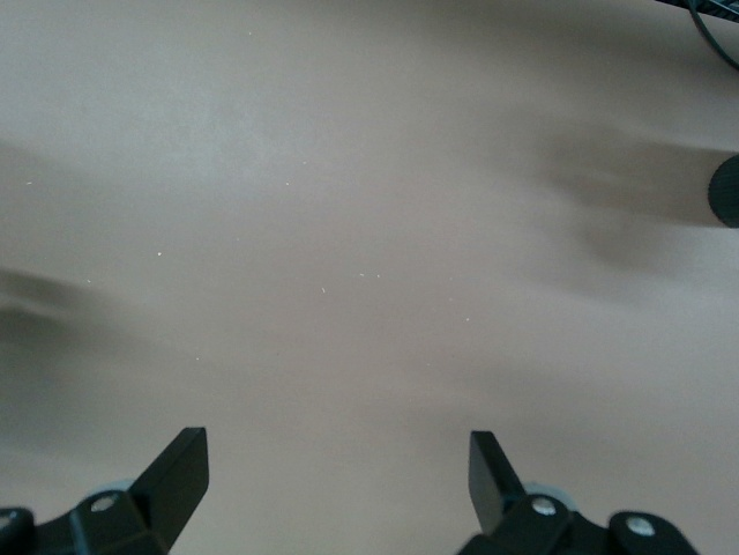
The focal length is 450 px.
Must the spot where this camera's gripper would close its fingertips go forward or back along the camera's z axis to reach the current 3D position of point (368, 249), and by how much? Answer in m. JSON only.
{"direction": "forward", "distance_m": 0.419}

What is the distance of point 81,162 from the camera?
0.57 meters

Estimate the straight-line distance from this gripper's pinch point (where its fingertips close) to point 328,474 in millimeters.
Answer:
501

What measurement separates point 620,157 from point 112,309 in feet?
2.28

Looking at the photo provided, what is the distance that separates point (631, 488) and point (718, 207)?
1.289 feet

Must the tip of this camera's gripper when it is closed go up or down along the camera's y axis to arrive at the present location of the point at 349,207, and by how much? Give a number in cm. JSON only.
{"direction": "up", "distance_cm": 15.2}

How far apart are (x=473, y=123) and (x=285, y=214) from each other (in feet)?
0.88

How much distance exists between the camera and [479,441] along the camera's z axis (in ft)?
0.46

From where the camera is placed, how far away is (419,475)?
0.61m

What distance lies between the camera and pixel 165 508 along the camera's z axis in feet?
0.39

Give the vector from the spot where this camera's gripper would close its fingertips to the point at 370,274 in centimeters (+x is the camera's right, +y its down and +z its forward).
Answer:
(0.8, -6.6, 42.2)

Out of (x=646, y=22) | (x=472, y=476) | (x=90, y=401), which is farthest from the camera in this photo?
(x=90, y=401)

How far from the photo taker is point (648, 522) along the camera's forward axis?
96 millimetres

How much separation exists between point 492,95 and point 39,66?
0.58 metres

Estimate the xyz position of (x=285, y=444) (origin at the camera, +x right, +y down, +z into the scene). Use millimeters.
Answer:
(-119, 227, 612)

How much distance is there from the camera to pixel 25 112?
569 millimetres

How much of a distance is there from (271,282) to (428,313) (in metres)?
0.21

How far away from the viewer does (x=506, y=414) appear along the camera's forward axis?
0.60 meters

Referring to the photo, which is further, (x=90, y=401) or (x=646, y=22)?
(x=90, y=401)

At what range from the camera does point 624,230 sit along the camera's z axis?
578 mm

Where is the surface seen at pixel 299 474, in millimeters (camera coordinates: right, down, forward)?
(-101, 270, 616)

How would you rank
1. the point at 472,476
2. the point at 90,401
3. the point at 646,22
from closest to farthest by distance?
the point at 472,476 → the point at 646,22 → the point at 90,401

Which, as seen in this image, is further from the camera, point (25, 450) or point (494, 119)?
point (25, 450)

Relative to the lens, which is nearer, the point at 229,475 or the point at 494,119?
the point at 494,119

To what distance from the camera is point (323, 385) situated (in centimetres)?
60.2

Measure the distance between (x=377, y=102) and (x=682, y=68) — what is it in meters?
0.39

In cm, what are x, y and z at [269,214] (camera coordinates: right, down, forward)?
(-13.3, -8.4, 58.0)
